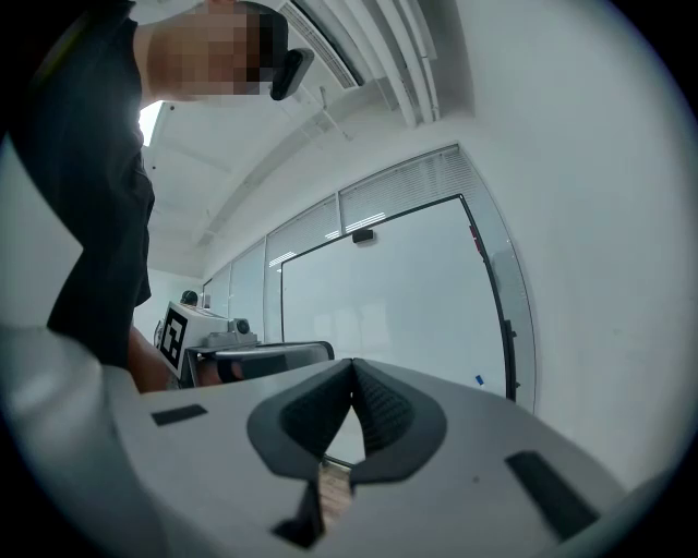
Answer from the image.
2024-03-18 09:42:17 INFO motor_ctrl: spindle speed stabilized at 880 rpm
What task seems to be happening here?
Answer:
Unclear; perhaps handling a gripper device
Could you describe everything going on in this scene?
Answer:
A fisheye view looks past a pair of dark gripper fingers on a pale grey body into a bright room with white walls and pipes along the ceiling. A person in dark clothing, with the face blurred out, stands on the left near a box-like item bearing a black-and-white square marker. A big blank whiteboard stands in front of windows with blinds.
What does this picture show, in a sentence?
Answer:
It shows a wide-angle view over dark gripper fingers toward a person in dark clothes and a large whiteboard in a white room.
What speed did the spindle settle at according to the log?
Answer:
The spindle speed stabilized at 880 rpm.
Range to the whiteboard near (383, 306) in cm?
Answer:
75.5cm.
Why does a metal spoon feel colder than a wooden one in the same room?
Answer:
Metal conducts heat away from your hand faster than wood does, so it feels colder.
What's the distance to the spot at pixel (410, 221) from the camera position in cm?
Answer:
75.2cm.
